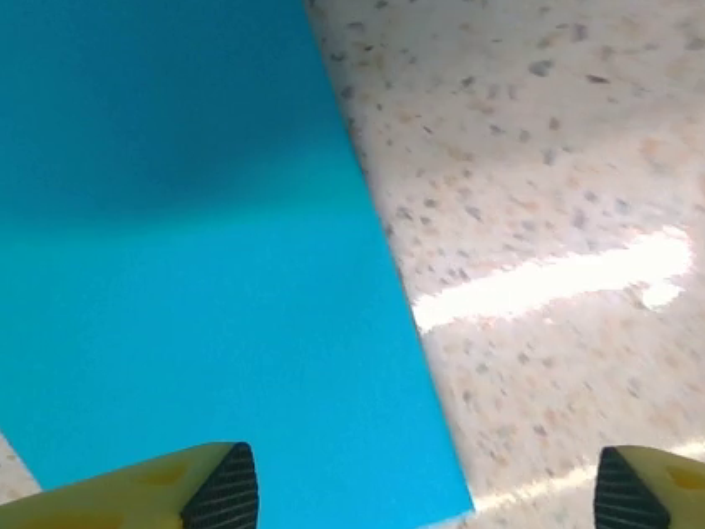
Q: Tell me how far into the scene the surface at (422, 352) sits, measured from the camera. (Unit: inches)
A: 6.0 in.
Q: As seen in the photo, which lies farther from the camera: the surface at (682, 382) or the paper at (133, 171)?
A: The surface at (682, 382).
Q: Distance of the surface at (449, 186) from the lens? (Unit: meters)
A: 0.135 m.
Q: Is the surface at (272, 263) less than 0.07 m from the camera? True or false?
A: False.
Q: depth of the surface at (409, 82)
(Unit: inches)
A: 5.0 in.
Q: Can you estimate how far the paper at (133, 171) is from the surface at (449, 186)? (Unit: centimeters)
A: 6.4 cm.
